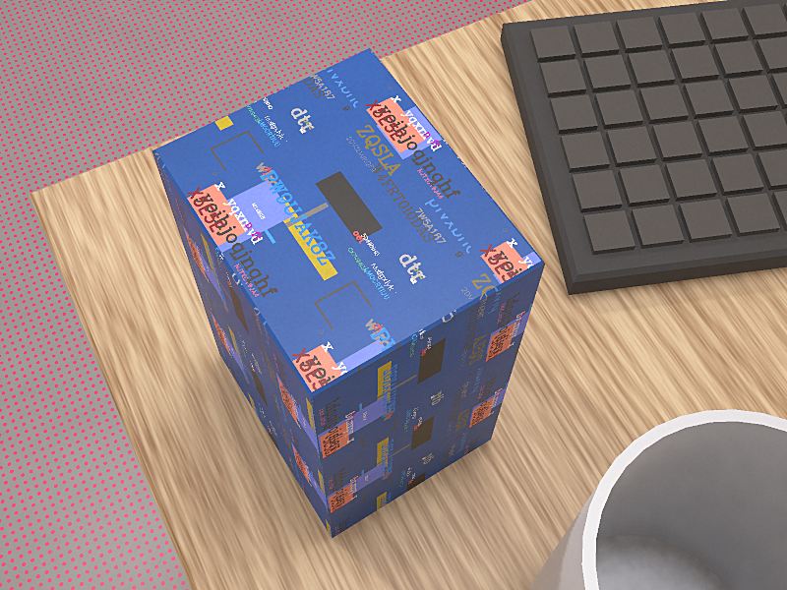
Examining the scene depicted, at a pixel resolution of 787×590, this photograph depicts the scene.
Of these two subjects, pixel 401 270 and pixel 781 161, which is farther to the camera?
pixel 781 161

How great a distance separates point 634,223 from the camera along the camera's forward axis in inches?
14.78

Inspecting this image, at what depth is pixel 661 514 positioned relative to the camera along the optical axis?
30.6cm

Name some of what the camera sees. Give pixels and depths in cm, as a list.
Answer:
- box (352, 281): 23.3 cm

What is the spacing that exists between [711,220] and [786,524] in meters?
0.14

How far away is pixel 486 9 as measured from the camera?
4.850ft

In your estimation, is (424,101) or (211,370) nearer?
(211,370)

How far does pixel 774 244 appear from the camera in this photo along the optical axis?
1.223ft

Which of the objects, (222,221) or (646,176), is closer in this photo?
(222,221)

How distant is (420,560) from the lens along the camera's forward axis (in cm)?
32.8

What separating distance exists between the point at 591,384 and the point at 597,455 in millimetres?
27

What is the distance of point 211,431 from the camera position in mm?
348

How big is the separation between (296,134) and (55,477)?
0.98 m

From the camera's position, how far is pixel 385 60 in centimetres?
43.1

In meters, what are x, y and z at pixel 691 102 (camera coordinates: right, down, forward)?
(0.122, -0.079, 0.401)

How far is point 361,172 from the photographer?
0.813 ft

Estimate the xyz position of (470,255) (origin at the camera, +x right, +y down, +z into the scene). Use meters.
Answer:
(0.019, -0.010, 0.237)

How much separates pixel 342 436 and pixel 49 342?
1038mm
